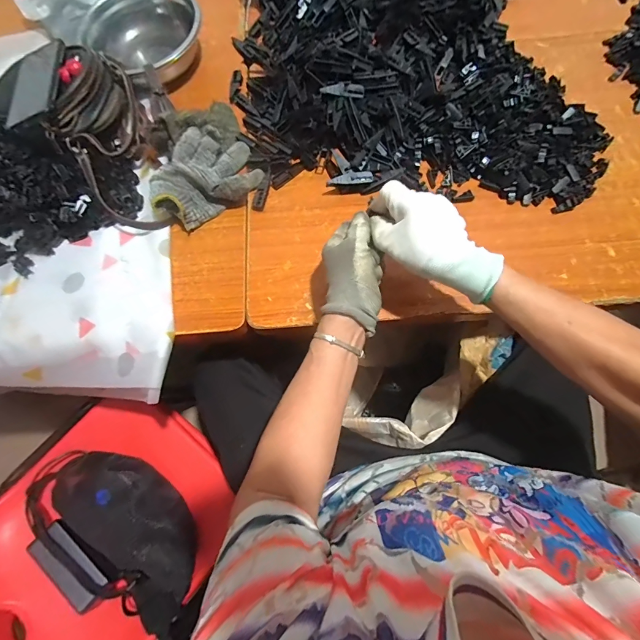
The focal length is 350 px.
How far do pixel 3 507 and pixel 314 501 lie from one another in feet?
1.653

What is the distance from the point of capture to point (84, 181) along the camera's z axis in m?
0.502

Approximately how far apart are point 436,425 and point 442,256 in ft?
0.961

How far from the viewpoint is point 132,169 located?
0.543m

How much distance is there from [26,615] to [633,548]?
0.723 m

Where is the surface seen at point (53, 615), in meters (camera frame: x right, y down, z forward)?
(-0.396, 0.438, 0.514)

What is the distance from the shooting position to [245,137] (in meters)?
0.539

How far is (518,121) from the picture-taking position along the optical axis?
1.642 ft

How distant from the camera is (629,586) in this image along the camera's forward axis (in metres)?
0.184

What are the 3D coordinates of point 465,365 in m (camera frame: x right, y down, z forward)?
(0.226, 0.070, 0.538)

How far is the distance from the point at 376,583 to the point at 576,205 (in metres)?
0.531

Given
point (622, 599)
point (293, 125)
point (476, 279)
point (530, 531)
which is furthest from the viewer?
point (293, 125)

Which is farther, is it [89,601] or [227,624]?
[89,601]

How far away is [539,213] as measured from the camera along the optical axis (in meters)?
0.488

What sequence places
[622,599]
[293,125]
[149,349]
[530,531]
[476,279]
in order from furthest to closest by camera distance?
[293,125]
[149,349]
[476,279]
[530,531]
[622,599]

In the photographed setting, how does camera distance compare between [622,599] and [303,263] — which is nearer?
[622,599]

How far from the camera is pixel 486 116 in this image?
50.6 centimetres

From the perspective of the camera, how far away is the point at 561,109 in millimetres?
508

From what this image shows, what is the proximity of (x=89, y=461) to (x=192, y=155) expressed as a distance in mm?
500

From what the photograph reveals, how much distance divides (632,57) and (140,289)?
835mm

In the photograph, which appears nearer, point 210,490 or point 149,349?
point 149,349

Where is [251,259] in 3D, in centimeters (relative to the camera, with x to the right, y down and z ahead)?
(-9.6, -8.5, 48.5)

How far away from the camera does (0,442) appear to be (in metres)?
1.088
